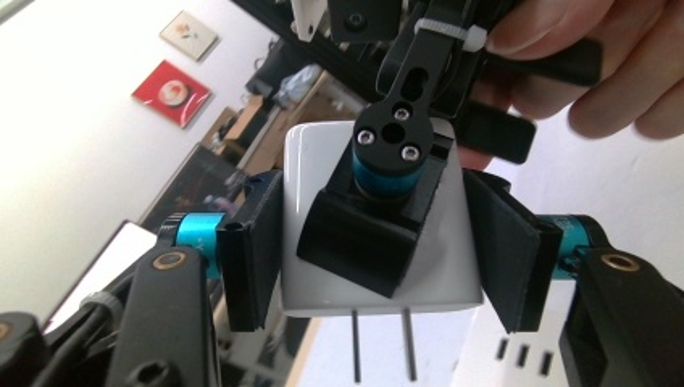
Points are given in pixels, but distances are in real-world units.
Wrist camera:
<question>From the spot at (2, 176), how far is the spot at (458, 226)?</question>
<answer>361.5 cm</answer>
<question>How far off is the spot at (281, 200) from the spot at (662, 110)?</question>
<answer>13.2 cm</answer>
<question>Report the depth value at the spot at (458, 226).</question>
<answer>8.4 cm</answer>
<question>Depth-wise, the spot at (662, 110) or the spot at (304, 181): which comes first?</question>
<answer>the spot at (304, 181)</answer>
